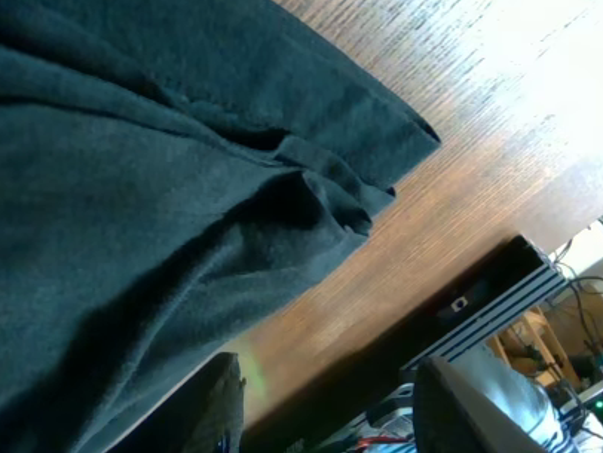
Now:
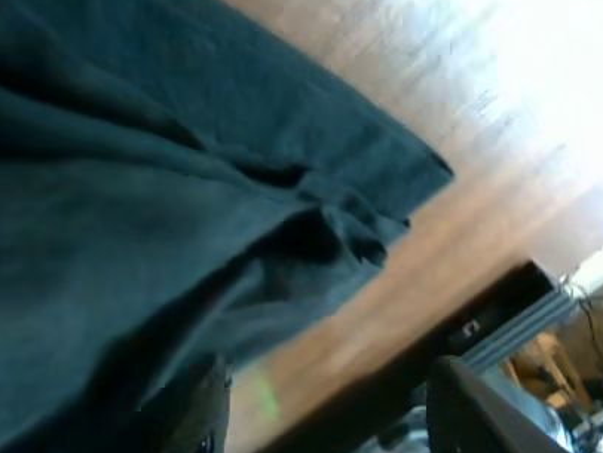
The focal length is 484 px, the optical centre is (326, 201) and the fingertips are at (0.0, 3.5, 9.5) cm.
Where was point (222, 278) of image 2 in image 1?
[199, 246]
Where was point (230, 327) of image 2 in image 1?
[210, 299]
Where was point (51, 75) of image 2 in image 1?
out of view
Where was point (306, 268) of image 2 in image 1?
[287, 235]
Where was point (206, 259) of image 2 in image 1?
[182, 225]
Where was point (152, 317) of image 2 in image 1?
[128, 288]
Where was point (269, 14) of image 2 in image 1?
out of view
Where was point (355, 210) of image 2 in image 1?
[338, 176]
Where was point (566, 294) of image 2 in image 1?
[555, 271]
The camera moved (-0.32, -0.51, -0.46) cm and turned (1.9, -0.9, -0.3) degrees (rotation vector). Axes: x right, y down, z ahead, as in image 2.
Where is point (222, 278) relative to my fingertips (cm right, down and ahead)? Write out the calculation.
Same point in image 1: (199, 246)
Lens distortion: small
Corrected for the turn = (199, 246) rotated by (-1.9, 0.9, 0.3) degrees = (206, 261)
Shift in y = 261 − 278 = -17 px
Pixels from centre = 261 − 201 = 60 px
Depth = (focal length × move down − pixels from centre × move ahead) ÷ shift = (484 × (-0.51) − 60 × (-0.46)) ÷ (-17) = (-246.84 − (-27.6)) ÷ (-17) = -219.24 ÷ (-17) = 12.9 cm
Right of the camera = (x − centre x) × depth ÷ focal length = (222 − 326) × 12.9 ÷ 484 = -2.8 cm
Down from the camera = (y − centre y) × depth ÷ focal length = (278 − 201) × 12.9 ÷ 484 = 2.1 cm
From the fingertips = (right, down, depth) − fingertips = (-2.8, 2.1, 12.9) − (0.0, 3.5, 9.5) = (-2.8, -1.4, 3.4) cm
Between the fingers? no
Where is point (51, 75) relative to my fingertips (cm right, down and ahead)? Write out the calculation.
Same point in image 1: out of view, so can't triangulate
Depth by eye ≈ 8.5 cm
Right of the camera = (x − centre x) × depth ÷ focal length = (51 − 326) × 8.5 ÷ 484 = -4.8 cm
Down from the camera = (y − centre y) × depth ÷ focal length = (75 − 201) × 8.5 ÷ 484 = -2.2 cm
From the fingertips = (right, down, depth) − fingertips = (-4.8, -2.2, 8.5) − (0.0, 3.5, 9.5) = (-4.8, -5.7, -1.0) cm
Between the fingers? no
